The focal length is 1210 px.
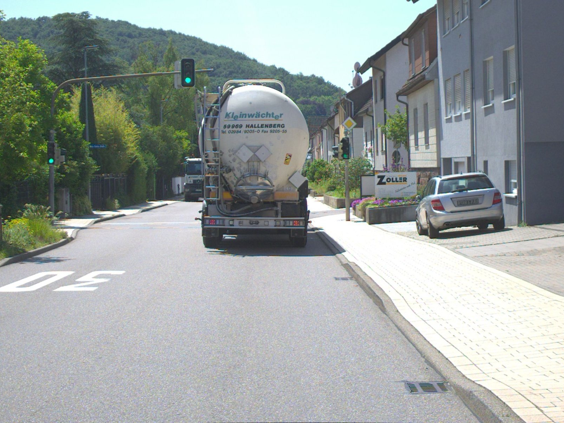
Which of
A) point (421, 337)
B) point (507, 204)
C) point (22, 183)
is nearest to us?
point (421, 337)

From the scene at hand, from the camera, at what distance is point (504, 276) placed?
56.2 ft

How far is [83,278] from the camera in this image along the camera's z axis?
20.0m

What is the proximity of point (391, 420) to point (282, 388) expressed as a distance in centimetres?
146

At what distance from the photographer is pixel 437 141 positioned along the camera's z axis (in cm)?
4585

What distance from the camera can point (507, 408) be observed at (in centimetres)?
785

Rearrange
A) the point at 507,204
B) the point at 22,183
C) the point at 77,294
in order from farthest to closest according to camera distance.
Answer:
the point at 22,183 → the point at 507,204 → the point at 77,294

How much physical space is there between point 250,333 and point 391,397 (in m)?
4.17

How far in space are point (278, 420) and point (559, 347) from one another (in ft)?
11.4

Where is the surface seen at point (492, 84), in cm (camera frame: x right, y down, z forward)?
(583, -350, 3338)

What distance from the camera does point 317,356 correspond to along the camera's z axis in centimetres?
1116

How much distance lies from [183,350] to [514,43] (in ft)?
68.1

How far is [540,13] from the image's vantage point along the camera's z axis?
2775cm

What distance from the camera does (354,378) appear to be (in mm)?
9807

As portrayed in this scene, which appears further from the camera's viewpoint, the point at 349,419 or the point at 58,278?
the point at 58,278

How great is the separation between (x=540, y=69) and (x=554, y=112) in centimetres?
104

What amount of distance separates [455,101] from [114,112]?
32.3 metres

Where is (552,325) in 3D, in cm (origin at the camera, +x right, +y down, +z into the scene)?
(265, 111, 1181)

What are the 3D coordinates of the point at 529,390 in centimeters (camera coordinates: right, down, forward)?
(173, 124, 840)

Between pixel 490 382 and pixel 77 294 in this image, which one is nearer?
pixel 490 382

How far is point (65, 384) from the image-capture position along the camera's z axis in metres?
9.47

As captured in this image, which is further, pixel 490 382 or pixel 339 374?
pixel 339 374

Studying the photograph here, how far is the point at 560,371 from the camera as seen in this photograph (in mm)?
9328
